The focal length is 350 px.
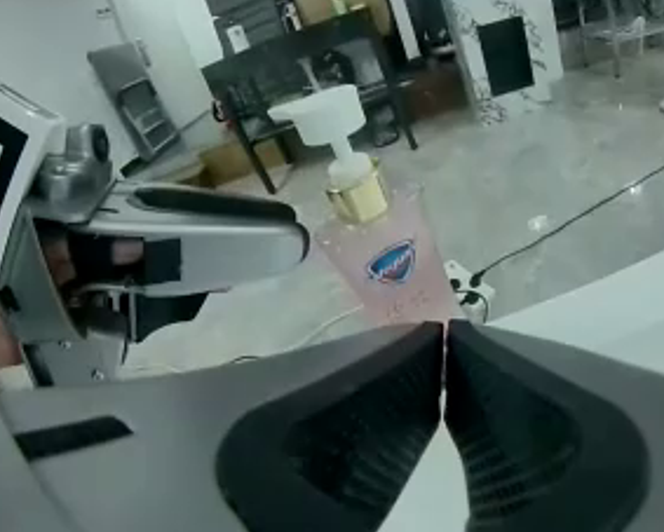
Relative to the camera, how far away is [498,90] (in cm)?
162.7

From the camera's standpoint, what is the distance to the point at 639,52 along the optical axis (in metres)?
1.58

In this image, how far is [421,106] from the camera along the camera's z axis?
218.8 centimetres

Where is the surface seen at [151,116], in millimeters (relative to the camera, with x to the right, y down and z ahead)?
(-1864, -1344, 3368)

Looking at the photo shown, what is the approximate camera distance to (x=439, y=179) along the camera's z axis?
159.5cm

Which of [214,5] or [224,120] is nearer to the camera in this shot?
[214,5]

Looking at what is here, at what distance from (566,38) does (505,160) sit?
1.38 m

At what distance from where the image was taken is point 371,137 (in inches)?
86.73

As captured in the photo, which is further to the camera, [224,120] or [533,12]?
[224,120]

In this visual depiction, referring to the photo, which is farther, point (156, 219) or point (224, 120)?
point (224, 120)

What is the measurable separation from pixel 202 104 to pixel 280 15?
273.1 cm

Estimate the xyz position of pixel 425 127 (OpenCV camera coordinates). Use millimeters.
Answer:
(571, -868, 2096)

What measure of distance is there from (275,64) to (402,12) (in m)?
0.99

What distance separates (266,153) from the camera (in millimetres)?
2622

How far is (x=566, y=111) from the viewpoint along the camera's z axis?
151.6cm

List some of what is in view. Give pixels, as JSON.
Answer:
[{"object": "bottle", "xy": [376, 261]}]

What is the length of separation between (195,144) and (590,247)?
10.434ft

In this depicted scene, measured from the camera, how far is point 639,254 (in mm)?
825
